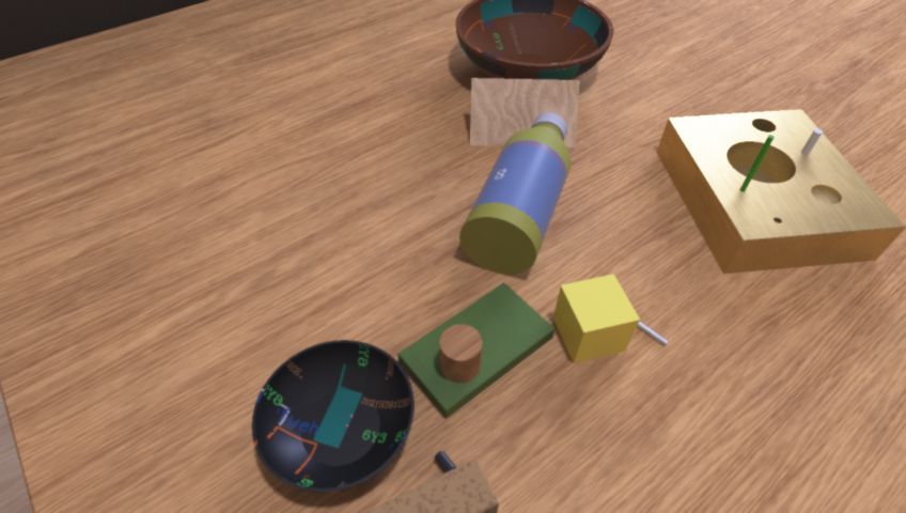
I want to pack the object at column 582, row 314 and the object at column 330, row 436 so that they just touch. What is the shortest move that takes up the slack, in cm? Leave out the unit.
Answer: 11
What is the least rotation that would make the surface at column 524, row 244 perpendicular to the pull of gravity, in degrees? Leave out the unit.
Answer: 90
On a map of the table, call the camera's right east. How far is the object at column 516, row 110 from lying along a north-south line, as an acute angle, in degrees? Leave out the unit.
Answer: 88
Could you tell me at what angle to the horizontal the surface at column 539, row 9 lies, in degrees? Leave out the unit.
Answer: 61
